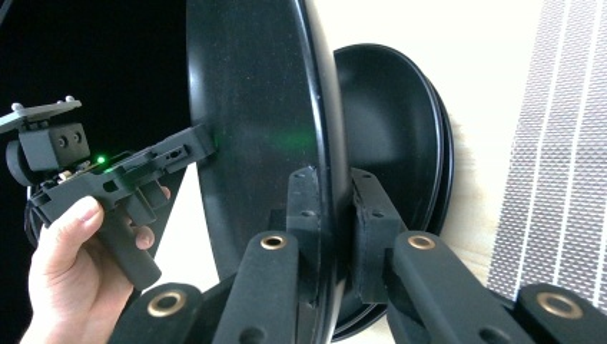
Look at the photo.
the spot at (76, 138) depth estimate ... 24.9 cm
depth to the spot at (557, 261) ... 13.3 cm
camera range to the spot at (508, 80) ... 17.4 cm
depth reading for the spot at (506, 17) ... 18.8 cm
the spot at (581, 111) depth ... 14.4 cm
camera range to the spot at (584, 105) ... 14.4 cm
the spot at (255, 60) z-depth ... 18.0 cm
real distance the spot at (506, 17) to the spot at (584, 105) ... 7.7 cm
